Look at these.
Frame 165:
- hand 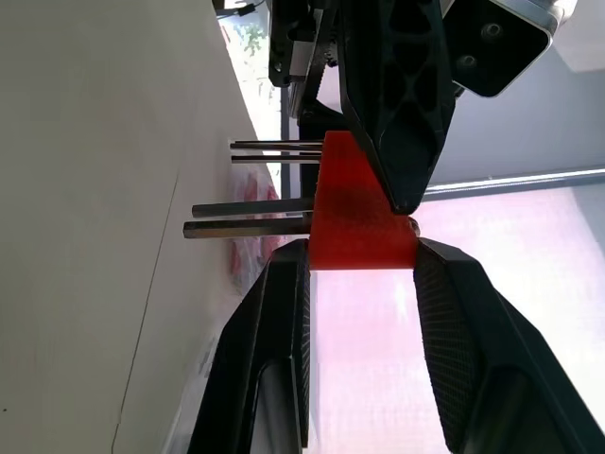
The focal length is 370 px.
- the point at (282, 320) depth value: 6.8 centimeters
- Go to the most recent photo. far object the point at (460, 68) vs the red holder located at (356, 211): the point at (460, 68)
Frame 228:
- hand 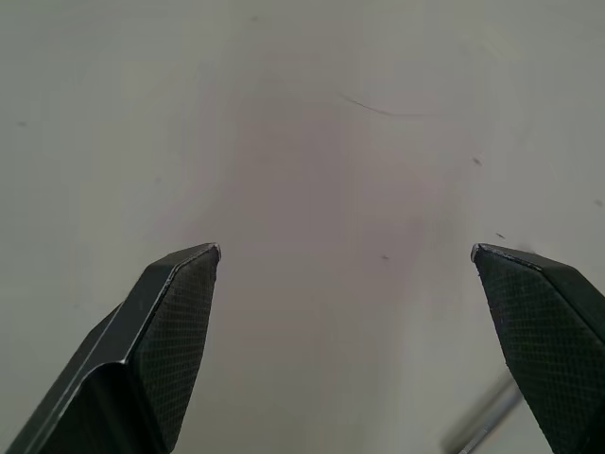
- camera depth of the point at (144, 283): 7.2 centimeters
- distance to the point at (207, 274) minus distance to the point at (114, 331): 3.1 centimeters
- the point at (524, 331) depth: 7.8 centimeters
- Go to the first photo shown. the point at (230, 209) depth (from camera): 11.8 centimeters
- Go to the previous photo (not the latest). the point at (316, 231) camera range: 9.8 centimeters
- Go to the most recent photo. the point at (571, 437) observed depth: 6.4 centimeters
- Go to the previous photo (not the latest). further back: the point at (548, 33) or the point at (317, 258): the point at (548, 33)
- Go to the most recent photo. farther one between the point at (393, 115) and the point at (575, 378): the point at (393, 115)
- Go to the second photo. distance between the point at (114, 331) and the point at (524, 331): 8.0 centimeters
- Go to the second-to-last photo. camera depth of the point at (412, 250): 9.5 centimeters
